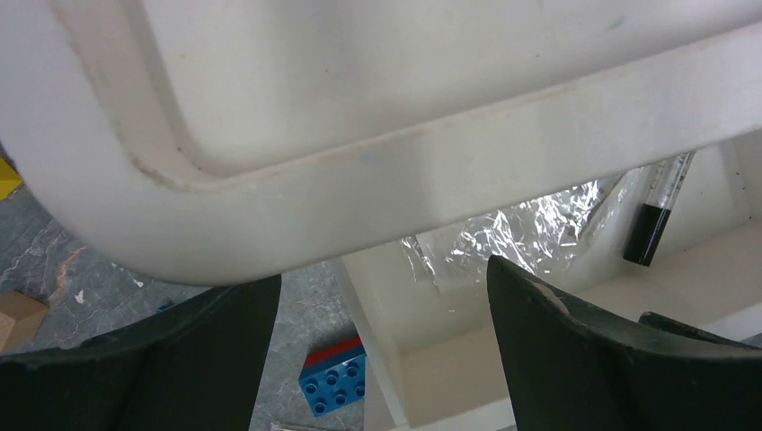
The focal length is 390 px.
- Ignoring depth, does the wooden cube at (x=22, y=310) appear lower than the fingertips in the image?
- Yes.
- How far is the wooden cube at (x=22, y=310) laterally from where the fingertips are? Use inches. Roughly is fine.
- Estimate: 11 inches left.
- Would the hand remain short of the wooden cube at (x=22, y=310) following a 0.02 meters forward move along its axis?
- yes
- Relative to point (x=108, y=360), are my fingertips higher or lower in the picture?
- The fingertips are higher in the picture.
